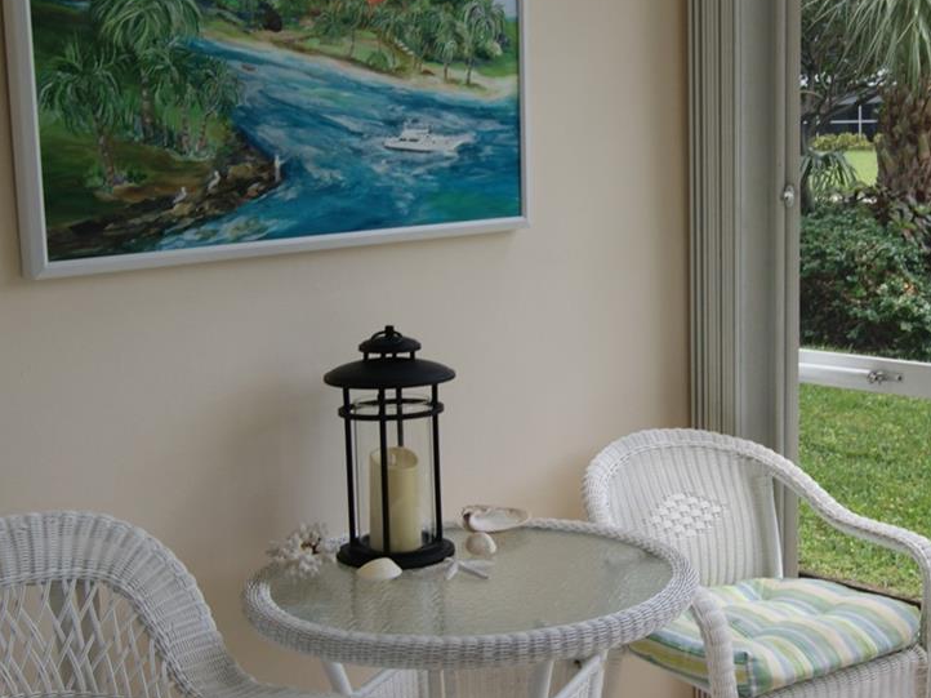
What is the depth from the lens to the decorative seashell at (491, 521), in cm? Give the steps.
Edges: (461, 517), (528, 520)
Physical span across the view ≈ 13.0 cm
Span in pixels = √((528 − 461)² + (520 − 517)²) = 67 px
Focal length ≈ 1430 px
Distance = focal length × physical span ÷ span in pixels = 1430 × 13.0 ÷ 67 = 277.5 cm
